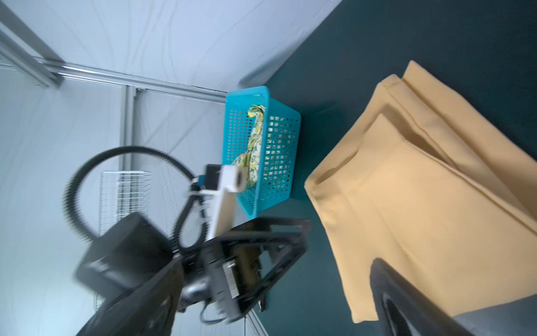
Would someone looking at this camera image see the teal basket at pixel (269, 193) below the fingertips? No.
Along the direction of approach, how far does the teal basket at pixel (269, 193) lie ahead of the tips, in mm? About 278 millimeters, forward only.
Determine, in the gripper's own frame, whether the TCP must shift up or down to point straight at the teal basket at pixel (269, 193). Shift down.
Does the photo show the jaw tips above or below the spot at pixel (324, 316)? In the photo, the jaw tips are above the spot at pixel (324, 316).
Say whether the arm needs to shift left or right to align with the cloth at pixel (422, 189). The cloth at pixel (422, 189)? right.
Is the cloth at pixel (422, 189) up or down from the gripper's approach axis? Shift down.
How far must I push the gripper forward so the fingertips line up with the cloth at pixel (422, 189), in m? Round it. Around 0.11 meters forward.
